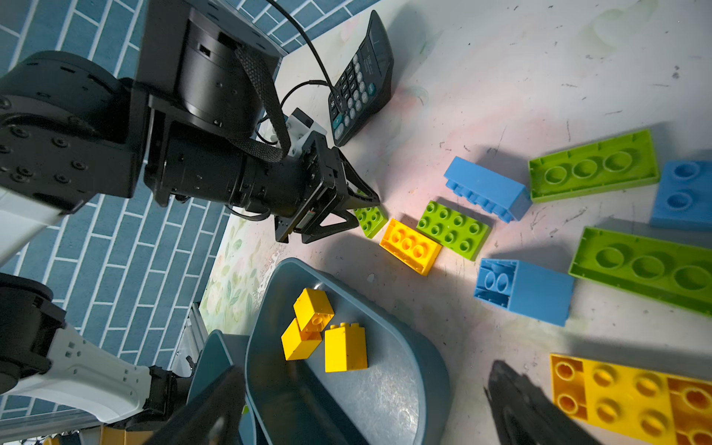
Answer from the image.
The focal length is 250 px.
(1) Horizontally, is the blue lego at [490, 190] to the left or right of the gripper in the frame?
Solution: Right
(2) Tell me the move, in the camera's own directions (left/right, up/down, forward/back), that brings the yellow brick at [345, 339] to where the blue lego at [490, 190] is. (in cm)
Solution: 11.6 cm to the right / 13.1 cm up / 6.2 cm back
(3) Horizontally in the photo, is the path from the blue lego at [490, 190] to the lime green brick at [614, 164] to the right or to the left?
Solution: Right
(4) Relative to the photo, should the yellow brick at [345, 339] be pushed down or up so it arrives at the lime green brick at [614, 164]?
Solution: Up
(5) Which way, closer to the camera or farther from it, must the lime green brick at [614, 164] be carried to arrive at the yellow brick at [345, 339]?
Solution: Farther
